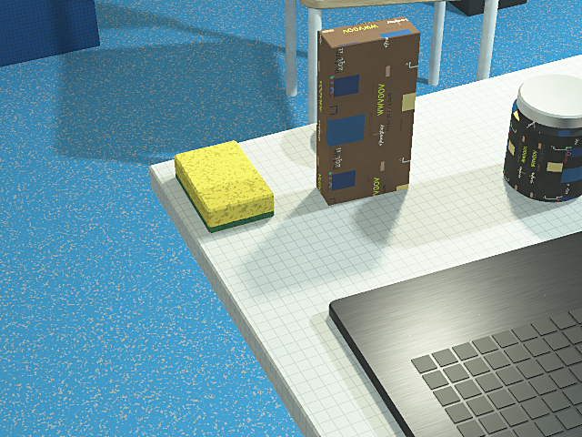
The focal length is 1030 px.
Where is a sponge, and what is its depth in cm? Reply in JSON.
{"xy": [224, 186], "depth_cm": 101.1}
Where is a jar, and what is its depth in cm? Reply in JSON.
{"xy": [546, 139], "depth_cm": 98.6}
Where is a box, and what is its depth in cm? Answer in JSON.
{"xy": [366, 108], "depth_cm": 97.5}
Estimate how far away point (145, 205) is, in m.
2.312
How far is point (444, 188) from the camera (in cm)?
105.3
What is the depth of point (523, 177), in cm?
102.5
